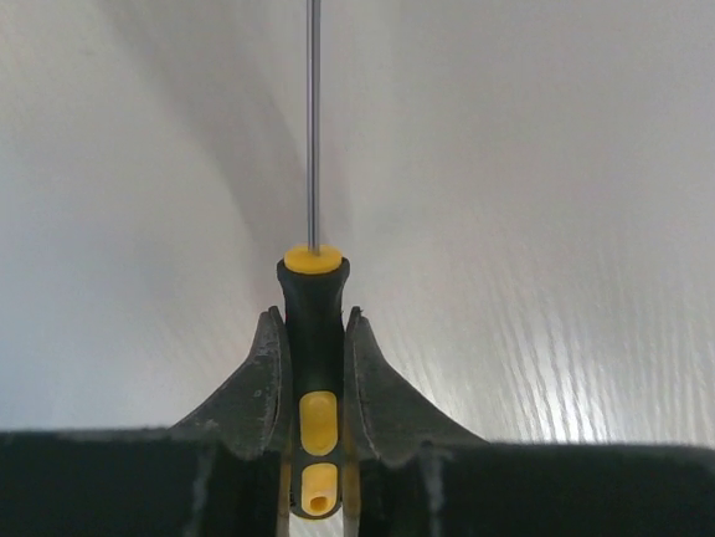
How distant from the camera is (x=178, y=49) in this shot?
0.134 metres

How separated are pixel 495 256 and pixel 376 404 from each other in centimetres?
9.5

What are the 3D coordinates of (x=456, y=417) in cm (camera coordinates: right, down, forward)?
(3.6, 5.4, 19.9)

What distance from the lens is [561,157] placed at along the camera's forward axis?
15.2 cm

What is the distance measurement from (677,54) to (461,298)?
8.8 centimetres

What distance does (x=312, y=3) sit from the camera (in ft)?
0.426

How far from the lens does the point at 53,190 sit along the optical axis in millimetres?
151

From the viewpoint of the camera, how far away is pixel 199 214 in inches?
6.16

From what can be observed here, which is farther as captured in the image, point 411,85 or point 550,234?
point 550,234

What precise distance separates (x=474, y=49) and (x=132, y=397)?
16.1 cm

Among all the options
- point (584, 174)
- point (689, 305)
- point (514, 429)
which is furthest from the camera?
point (514, 429)

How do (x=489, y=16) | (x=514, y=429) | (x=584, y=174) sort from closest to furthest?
(x=489, y=16), (x=584, y=174), (x=514, y=429)

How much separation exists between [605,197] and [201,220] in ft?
0.388

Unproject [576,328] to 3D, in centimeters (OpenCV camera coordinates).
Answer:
(7.2, 2.0, 18.1)

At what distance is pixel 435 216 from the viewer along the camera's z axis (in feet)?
0.523

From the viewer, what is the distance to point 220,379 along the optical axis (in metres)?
0.187

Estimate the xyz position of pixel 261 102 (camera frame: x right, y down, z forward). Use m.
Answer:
(-0.026, -0.044, 0.141)

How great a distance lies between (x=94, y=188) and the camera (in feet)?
0.496

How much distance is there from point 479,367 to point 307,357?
0.099m

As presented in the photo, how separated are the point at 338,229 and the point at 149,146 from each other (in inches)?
2.31

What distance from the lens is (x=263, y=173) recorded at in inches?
5.95

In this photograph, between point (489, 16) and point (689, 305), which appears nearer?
point (489, 16)

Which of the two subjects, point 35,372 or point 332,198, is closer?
point 332,198
